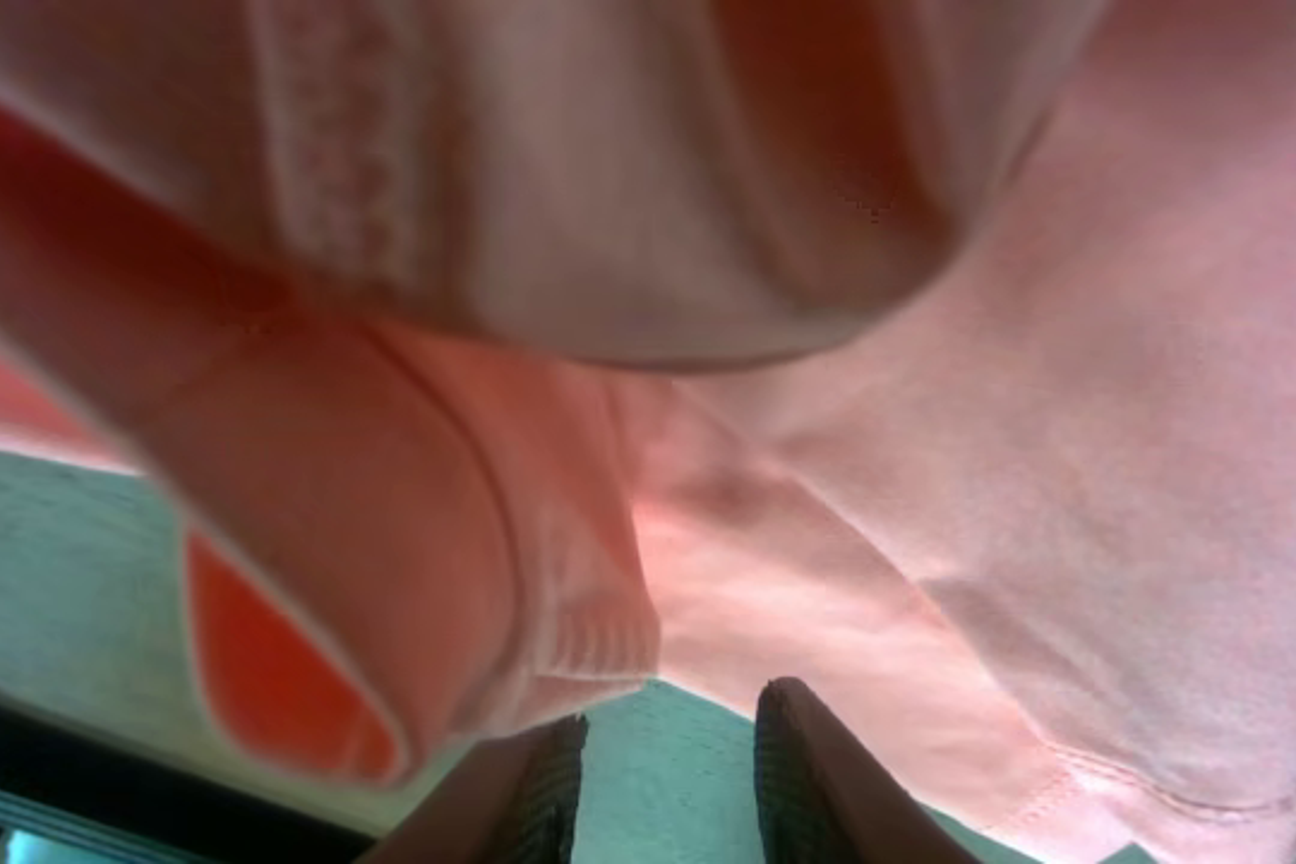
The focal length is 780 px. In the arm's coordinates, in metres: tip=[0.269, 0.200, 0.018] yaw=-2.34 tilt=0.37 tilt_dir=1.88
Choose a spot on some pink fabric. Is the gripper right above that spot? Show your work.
Pink fabric: at (812, 505)
Going straight down, the gripper lands at: (692, 571)
Gap right in the picture: about 0.015 m
Gap up in the picture: about 0.016 m
Picture right, in the arm's axes = (cos(yaw), sin(yaw)) = (cos(-2.34), sin(-2.34)) = (-0.696, -0.718)
Picture up, in the arm's axes = (-sin(yaw), cos(yaw)) = (0.718, -0.696)
Move = gap right * picture right + gap up * picture up = 0.015 * (-0.696, -0.718) + 0.016 * (0.718, -0.696) = (0.001, -0.022) m
Target = tip + move = (0.269, 0.200) + (0.001, -0.022) = (0.270, 0.178) m
Length of the move = sqrt(0.001^2 + (-0.022)^2) = 0.022 m
Lined up (within 0.02 m)? 0.022 >= 0.02, so no
